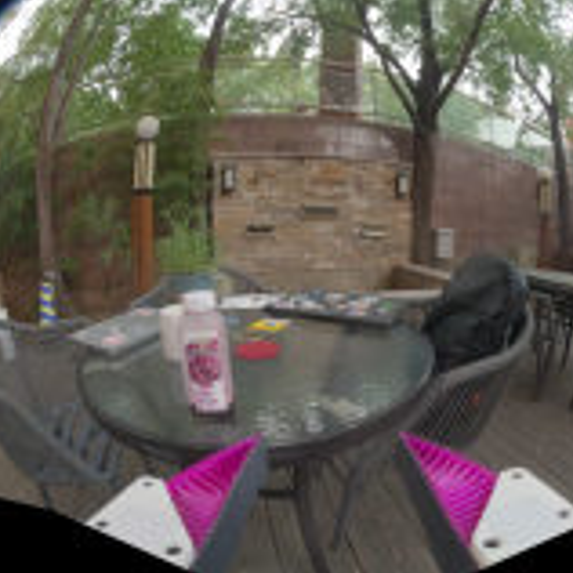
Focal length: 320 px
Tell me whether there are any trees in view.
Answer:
Yes, there are trees in the background.
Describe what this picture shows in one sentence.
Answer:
A gripper with bright pink inner pads faces a round glass patio table holding a pink-labelled bottle and other items, on an outdoor wooden deck with chairs, trees and a stone wall behind.
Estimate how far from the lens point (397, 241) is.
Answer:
Approximately 397cm.
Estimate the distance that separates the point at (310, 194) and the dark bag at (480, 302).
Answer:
I get 322cm.
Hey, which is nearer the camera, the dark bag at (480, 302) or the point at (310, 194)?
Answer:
The dark bag is in front.
